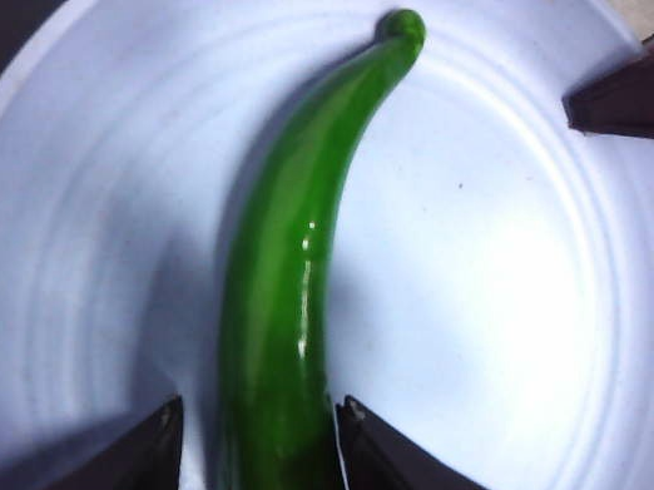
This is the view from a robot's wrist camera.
From the gripper's perspective, how far above or below its aim is the pepper located at (292, 287)? Report lengths in meters. Answer: up: 0.032
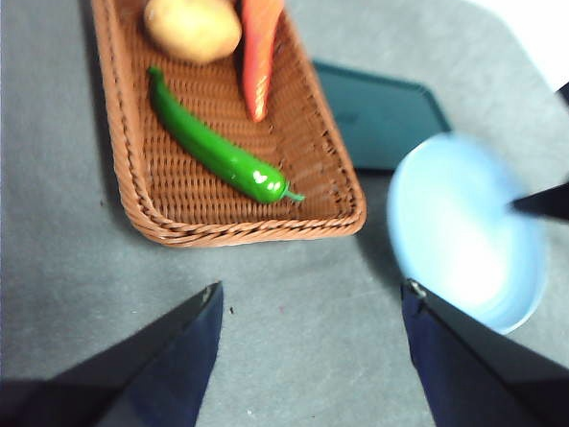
From the gripper's perspective, how far above or below its aim is the carrot? Report lengths in meters. Answer: up: 0.072
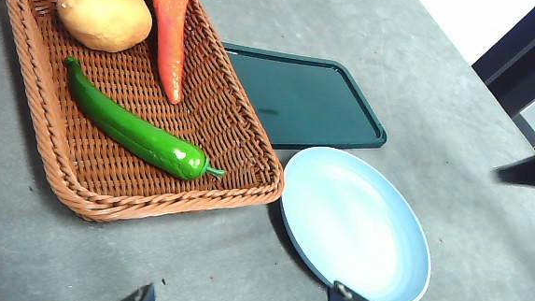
From the gripper's perspective, how far above or below its aim is the pepper? Report lengths in meters. Answer: up: 0.010
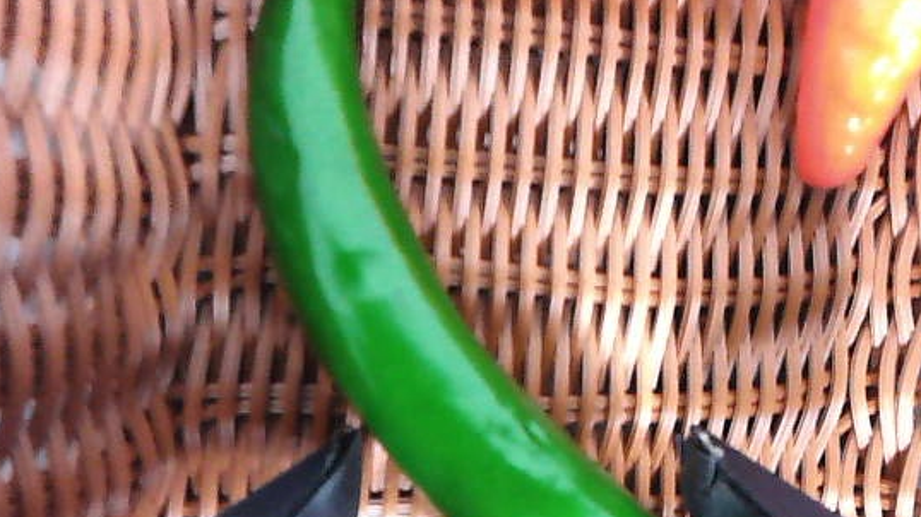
From the gripper's perspective, how far above or below its aim is the pepper located at (425, 384)? Report lengths in meters. Answer: up: 0.018
